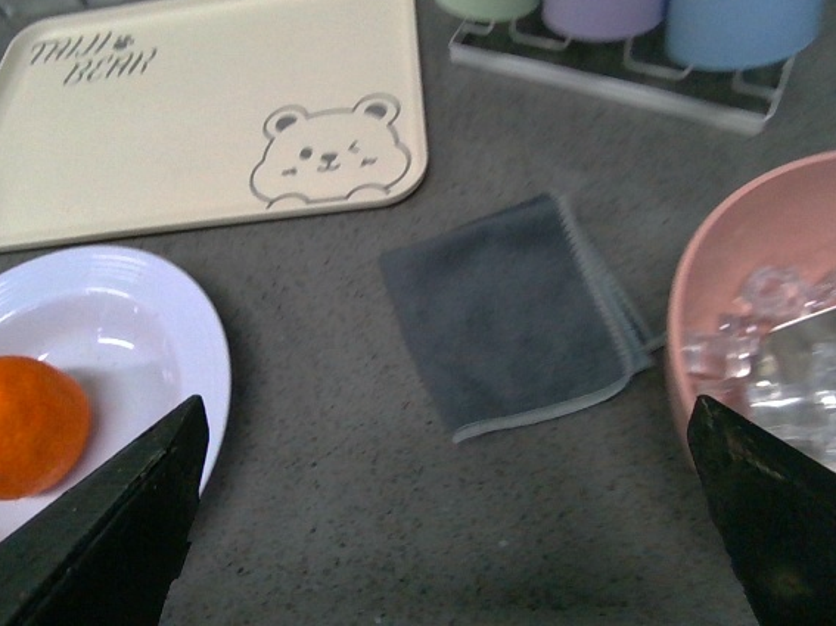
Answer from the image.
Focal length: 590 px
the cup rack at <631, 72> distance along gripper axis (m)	0.359
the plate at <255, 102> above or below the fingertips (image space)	above
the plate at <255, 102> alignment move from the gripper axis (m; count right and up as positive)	(-0.115, -0.042)
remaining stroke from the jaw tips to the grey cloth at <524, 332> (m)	0.192
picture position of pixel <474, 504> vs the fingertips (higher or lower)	lower
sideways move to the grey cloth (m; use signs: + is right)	+0.066
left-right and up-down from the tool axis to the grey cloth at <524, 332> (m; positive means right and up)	(+0.066, -0.119)
